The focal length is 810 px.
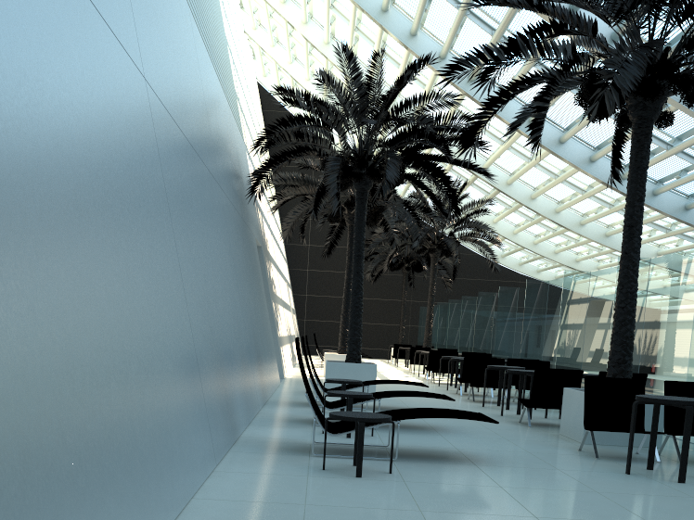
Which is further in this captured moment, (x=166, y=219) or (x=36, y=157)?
(x=166, y=219)

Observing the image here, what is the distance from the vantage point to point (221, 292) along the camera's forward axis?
9.70 meters

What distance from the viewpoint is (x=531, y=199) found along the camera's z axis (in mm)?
28830

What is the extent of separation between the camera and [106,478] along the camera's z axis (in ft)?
11.7

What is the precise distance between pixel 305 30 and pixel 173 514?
25.9 m

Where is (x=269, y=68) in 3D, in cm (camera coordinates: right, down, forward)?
(-370, -883, 4096)

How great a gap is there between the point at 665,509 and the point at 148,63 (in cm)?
568

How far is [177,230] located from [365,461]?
9.06 feet

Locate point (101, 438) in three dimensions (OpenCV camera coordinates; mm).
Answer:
(-1142, 815, 3647)

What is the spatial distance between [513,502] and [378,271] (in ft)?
112

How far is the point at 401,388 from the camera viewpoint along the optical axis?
61.5 feet

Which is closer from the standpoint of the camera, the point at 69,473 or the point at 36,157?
the point at 69,473

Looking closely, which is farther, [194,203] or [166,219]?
[194,203]

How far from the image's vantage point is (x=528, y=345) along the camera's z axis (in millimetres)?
18666

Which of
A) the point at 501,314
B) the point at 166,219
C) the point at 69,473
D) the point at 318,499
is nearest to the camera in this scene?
the point at 69,473

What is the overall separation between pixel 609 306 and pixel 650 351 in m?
2.18

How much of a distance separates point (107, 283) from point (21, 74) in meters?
1.14

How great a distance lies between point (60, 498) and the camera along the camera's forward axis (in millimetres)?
2951

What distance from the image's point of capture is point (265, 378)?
14.1 m

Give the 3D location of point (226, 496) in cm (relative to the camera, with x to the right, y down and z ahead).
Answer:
(-87, 168, 562)

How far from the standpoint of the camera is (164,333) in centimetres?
570

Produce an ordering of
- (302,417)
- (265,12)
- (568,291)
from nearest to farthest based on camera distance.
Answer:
(302,417) < (568,291) < (265,12)

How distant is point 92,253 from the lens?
4212mm
